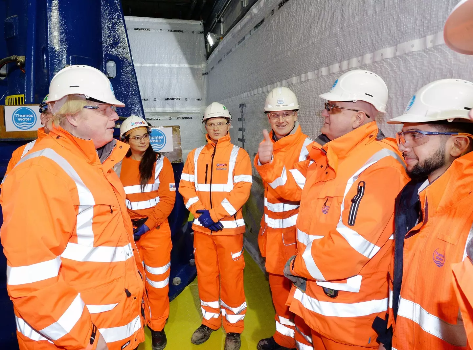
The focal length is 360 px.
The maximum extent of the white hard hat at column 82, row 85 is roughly 0.3 meters.
